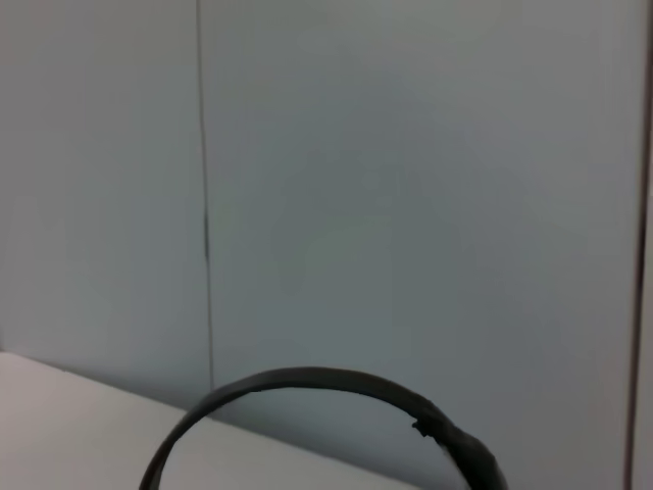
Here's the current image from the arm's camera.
Prompt: Range to the pale wall at (408, 184)? Don't use digits.
Response: Forty-seven centimetres

Prompt: Is the surface at (580, 50) nearer the camera than the surface at (164, 454), or is it the reverse?
Response: The surface at (580, 50)

Prompt: Depth of the surface at (154, 448) from the viewer? Don't use digits.
Response: Fifty-four centimetres

Prompt: If I'm looking through this camera, how far away is the surface at (443, 403)? Don't use digits.
Response: Forty-nine centimetres

